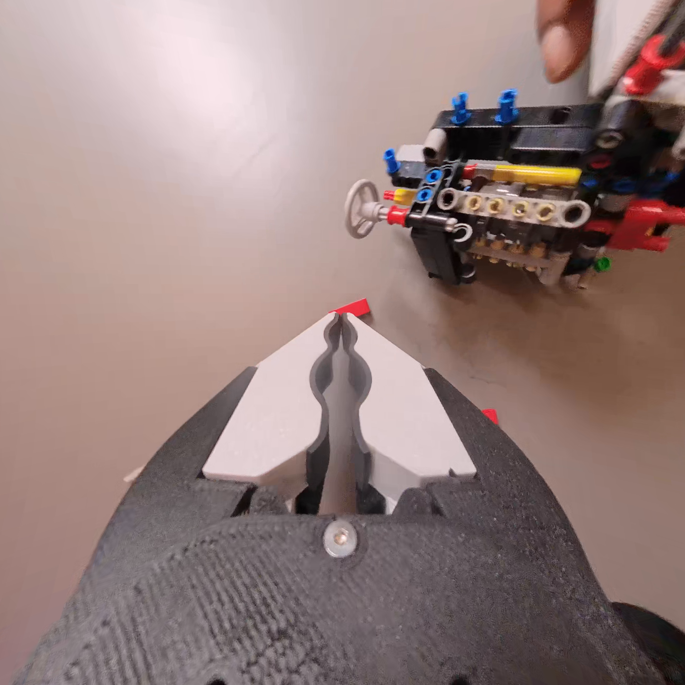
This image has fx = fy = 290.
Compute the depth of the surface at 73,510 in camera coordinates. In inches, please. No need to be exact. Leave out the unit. 7
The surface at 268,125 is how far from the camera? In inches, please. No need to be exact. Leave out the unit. 6
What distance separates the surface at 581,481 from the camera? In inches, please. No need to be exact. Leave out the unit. 7
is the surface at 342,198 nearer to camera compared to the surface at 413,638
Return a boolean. false
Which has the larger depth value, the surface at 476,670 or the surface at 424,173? surface at 424,173
